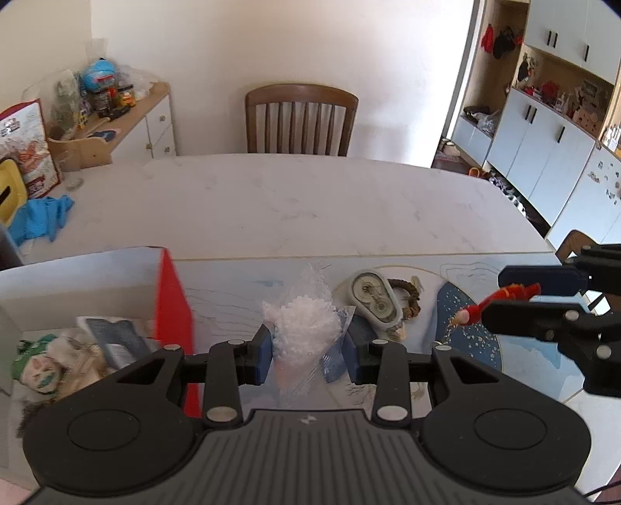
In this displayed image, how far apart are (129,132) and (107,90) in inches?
11.89

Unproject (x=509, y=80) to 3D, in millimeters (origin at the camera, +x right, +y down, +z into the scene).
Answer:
(1951, -1720, 1902)

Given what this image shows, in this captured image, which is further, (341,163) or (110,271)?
(341,163)

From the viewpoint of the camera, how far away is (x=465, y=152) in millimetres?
2515

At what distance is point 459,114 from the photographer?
2.50 metres

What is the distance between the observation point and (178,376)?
0.265ft

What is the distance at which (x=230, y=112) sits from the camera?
1080 mm

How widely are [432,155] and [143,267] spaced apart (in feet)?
4.95

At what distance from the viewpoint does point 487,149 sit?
220.0 centimetres

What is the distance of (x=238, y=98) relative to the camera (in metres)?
1.04

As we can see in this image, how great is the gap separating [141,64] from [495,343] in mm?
1381

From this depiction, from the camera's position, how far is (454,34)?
881 millimetres

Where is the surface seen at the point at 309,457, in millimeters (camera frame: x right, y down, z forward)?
(0, 38, 47)

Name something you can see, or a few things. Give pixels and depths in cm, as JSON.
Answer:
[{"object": "pale green oval correction-tape dispenser", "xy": [372, 299], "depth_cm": 32.9}, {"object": "toy", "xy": [500, 296], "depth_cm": 13.4}, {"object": "dark packet", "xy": [116, 337], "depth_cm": 22.0}, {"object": "printed blue-and-white mat", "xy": [465, 337], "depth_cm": 32.1}, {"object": "table", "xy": [294, 202], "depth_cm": 47.8}]

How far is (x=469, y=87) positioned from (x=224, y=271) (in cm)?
317.0

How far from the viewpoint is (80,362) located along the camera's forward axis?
0.18 m

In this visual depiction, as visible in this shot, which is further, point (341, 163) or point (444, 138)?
point (444, 138)

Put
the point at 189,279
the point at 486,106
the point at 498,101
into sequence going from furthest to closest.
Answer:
the point at 486,106, the point at 498,101, the point at 189,279
